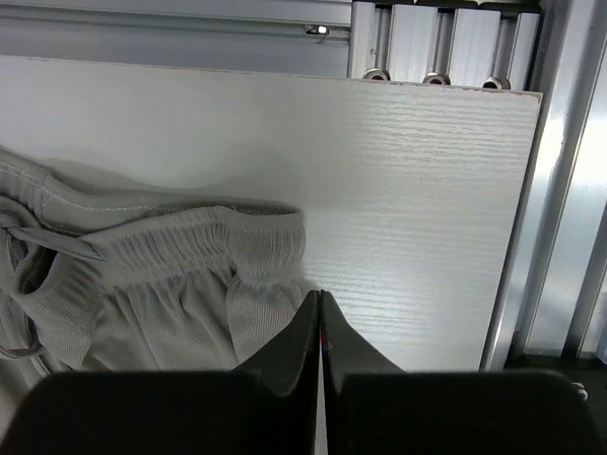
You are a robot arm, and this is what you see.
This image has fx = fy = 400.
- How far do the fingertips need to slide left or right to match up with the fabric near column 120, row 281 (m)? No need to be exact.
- Just about 0.11 metres left.
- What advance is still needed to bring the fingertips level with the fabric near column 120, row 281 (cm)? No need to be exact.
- About 4 centimetres, forward only.
